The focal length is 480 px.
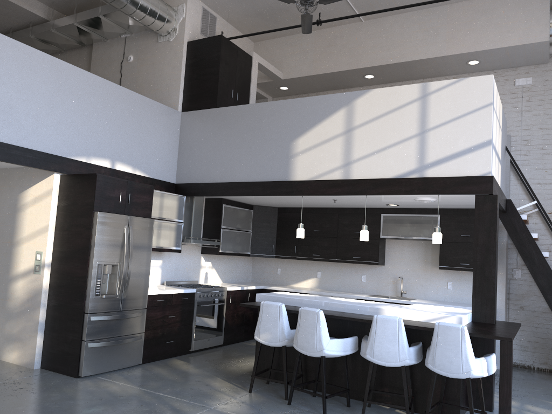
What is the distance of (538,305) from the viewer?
704 centimetres

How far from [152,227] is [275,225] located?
10.1ft

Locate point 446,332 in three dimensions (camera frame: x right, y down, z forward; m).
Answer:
(1.44, 1.00, 4.03)

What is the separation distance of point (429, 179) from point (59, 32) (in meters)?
6.60

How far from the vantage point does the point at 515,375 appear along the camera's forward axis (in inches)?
256

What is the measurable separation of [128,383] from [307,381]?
1.89 meters

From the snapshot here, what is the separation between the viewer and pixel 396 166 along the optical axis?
5534 millimetres

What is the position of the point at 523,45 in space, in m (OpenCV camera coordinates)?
(3.50, -2.40, 6.77)

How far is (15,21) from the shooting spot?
8348 mm

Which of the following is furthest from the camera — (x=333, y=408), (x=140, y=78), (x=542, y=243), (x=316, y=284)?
(x=316, y=284)

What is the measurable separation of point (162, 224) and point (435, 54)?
484cm

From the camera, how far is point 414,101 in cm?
551

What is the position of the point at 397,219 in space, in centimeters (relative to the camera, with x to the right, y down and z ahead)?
(189, 7, 748)

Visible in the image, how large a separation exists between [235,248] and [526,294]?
4.53 m

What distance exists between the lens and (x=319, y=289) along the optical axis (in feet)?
27.1

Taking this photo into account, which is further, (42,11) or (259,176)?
(42,11)

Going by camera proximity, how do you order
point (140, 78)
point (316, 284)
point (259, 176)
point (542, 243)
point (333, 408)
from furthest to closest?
point (316, 284) > point (140, 78) > point (542, 243) > point (259, 176) > point (333, 408)

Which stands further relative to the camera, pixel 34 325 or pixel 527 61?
pixel 527 61

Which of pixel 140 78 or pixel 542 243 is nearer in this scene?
pixel 542 243

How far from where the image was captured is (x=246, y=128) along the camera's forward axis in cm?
665

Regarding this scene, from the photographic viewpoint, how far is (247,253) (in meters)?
8.29

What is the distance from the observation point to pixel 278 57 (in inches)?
346

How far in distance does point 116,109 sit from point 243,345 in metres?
3.92
